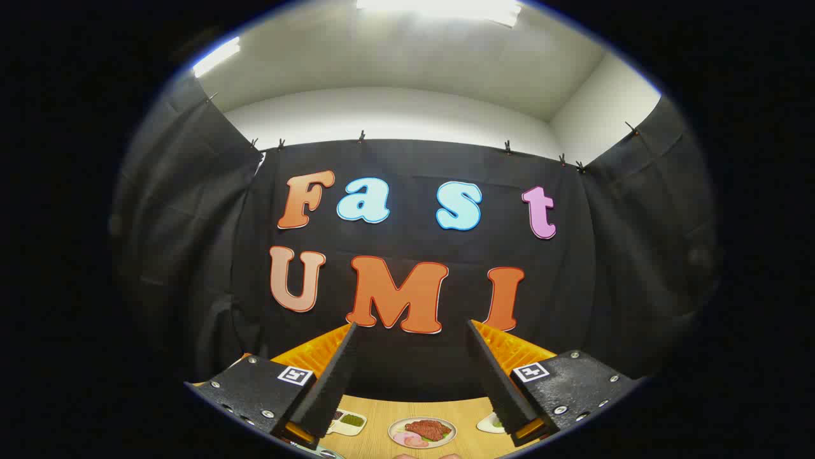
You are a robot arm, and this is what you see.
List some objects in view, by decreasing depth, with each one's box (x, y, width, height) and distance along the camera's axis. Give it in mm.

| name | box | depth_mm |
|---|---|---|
| orange letter | [277, 170, 58, 59] | 910 |
| light blue letter | [337, 178, 53, 46] | 891 |
| light blue letter | [436, 182, 46, 49] | 882 |
| purple letter t | [521, 186, 35, 53] | 846 |
| orange letter | [269, 246, 57, 66] | 820 |
| orange letter | [346, 256, 103, 78] | 775 |
| orange letter | [484, 267, 41, 65] | 773 |

